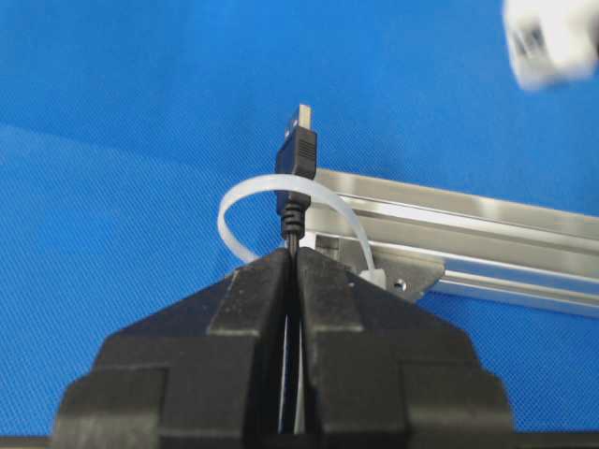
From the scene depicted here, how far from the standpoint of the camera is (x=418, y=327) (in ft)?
0.32

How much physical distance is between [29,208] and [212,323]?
159 millimetres

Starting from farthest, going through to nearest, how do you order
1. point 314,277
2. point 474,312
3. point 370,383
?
point 474,312 > point 314,277 > point 370,383

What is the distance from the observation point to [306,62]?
0.30 m

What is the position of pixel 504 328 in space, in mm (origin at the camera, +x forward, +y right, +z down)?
(236, 81, 37)

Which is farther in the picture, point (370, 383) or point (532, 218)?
point (532, 218)

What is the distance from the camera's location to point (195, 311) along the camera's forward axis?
0.11 metres

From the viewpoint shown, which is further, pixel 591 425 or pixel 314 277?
pixel 591 425

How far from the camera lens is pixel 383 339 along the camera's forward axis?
94 mm

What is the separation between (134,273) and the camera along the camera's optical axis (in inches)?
8.83

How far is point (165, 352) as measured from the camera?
9.0 cm

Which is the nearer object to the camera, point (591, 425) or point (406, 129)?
point (591, 425)

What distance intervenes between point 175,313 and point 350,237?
11.5cm

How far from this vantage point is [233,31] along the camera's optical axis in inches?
11.84

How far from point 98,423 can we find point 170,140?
0.635ft

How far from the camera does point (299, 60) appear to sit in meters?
0.30

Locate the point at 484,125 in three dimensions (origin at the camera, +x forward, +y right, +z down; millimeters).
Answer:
(292, 91, -52)

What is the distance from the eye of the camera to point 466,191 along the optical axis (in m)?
0.27

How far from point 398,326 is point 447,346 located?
0.01 meters

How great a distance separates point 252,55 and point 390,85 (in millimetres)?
69

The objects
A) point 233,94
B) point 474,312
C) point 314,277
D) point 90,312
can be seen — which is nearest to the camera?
point 314,277

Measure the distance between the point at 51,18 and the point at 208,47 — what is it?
0.07 meters

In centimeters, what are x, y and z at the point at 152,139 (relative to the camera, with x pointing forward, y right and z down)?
(25.8, -6.1, -4.0)
